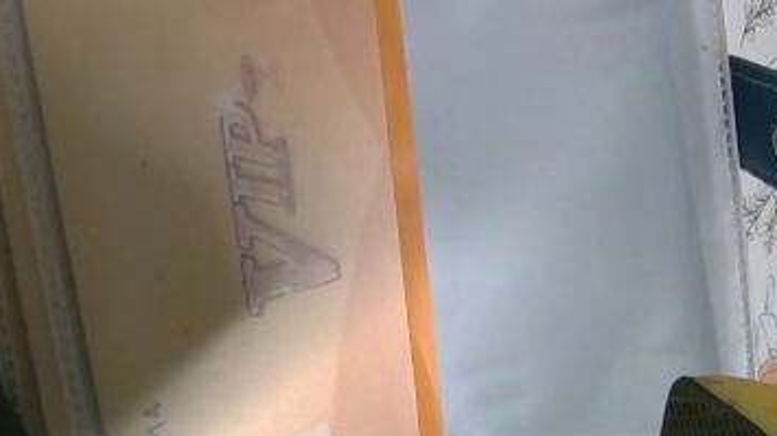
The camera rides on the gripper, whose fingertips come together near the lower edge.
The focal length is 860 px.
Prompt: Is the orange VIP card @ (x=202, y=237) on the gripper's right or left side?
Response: left

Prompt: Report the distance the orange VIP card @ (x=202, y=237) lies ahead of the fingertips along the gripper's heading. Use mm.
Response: ~17 mm

